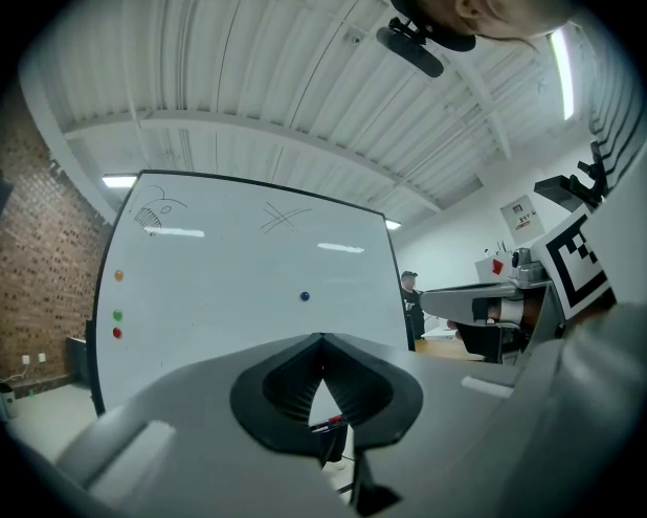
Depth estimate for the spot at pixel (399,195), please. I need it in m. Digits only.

2.470

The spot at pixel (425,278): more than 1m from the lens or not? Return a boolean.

true

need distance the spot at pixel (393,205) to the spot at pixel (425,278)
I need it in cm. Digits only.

166.5

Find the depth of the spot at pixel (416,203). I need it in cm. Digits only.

271.4

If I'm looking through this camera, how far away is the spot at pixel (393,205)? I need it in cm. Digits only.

276.6

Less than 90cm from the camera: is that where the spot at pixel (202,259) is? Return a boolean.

true

